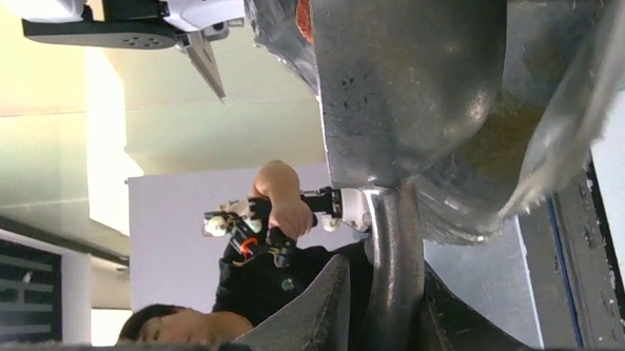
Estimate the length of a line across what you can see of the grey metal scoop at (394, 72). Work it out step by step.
Real span ≈ 4.1 cm
Edges: (318, 72), (502, 72)
Span in the image = 502 - 318 = 184 px
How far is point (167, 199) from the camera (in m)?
2.114
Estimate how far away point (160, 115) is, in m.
1.796
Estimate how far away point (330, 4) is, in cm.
8.6
